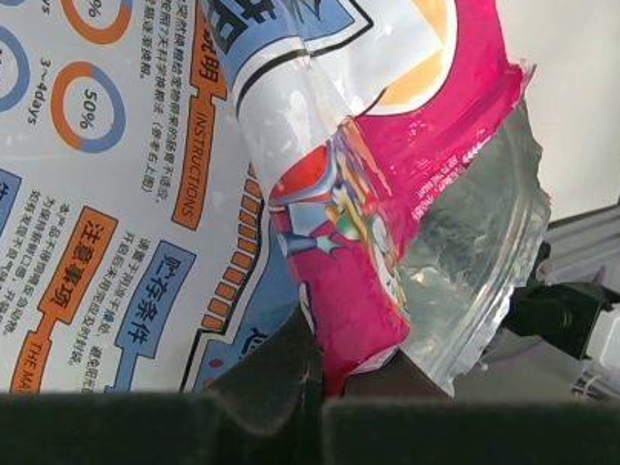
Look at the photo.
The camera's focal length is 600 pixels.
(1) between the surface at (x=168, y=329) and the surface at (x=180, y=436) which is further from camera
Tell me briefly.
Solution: The surface at (x=168, y=329), I'd say.
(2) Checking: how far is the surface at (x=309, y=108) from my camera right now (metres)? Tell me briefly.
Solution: I'd say 0.099 metres.
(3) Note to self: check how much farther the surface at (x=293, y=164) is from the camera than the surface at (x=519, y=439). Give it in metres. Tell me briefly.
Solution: 0.064 metres farther.
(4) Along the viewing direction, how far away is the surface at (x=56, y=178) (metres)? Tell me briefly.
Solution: 0.173 metres.
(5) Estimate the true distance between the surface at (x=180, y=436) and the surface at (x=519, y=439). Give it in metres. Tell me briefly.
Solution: Best guess: 0.019 metres.
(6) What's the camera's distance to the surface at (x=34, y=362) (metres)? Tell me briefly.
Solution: Depth: 0.175 metres.
